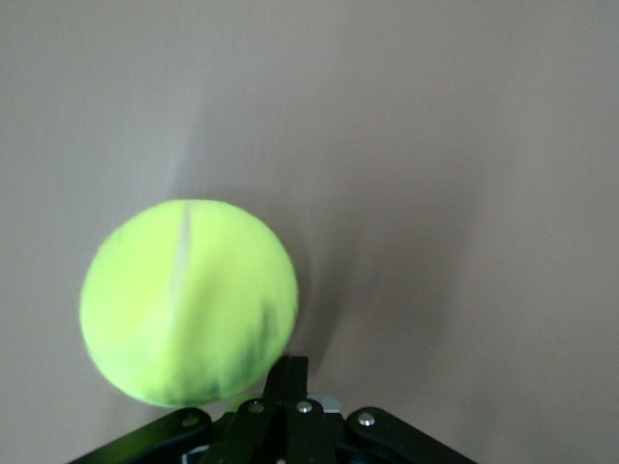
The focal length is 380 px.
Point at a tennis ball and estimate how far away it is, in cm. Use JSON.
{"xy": [188, 302], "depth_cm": 11.1}
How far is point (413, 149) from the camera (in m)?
0.160
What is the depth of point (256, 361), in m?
0.121
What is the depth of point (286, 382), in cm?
13.8
